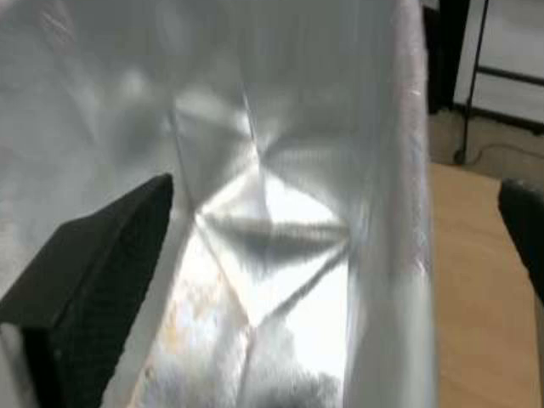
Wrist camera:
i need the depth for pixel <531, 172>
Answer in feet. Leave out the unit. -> 7.1
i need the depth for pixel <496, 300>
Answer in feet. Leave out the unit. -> 1.6
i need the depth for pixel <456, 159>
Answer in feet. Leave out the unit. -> 7.5
